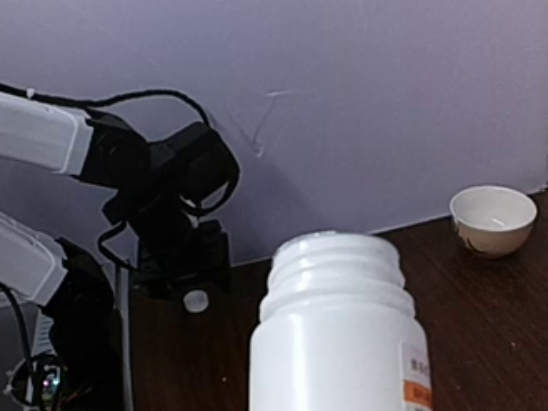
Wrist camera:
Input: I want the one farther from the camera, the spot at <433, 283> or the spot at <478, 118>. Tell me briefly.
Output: The spot at <478, 118>.
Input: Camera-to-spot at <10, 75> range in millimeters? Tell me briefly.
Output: 653 millimeters or so.
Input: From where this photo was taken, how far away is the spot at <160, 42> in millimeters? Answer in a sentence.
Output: The camera is 680 millimeters from the spot at <160, 42>.
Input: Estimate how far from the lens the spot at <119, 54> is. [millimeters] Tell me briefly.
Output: Estimated at 674 millimeters.
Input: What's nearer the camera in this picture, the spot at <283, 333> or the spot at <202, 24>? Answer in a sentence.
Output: The spot at <283, 333> is closer to the camera.
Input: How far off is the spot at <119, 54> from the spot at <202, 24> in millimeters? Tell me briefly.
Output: Best guess: 111 millimeters.
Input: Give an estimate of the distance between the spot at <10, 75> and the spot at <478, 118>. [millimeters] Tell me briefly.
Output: Roughly 676 millimeters in a straight line.
